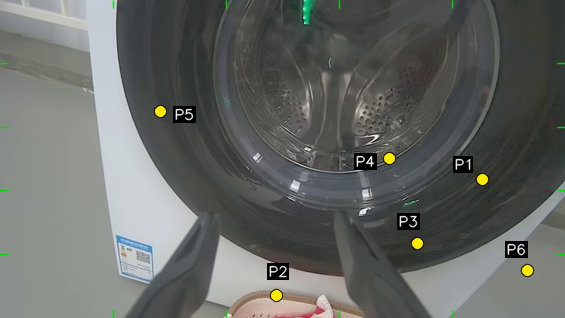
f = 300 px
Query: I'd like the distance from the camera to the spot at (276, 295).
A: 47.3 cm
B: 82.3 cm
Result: A
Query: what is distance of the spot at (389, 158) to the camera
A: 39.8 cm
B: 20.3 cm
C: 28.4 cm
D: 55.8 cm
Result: A
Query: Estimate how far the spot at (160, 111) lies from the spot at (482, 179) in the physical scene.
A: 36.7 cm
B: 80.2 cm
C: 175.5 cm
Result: A
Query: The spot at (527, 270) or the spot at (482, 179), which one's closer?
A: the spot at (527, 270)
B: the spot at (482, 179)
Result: B
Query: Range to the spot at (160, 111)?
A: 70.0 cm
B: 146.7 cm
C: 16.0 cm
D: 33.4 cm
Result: D
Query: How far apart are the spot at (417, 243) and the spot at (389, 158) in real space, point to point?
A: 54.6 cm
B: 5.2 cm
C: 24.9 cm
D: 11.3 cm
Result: D
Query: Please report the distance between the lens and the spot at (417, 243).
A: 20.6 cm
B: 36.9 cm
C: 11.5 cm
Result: B
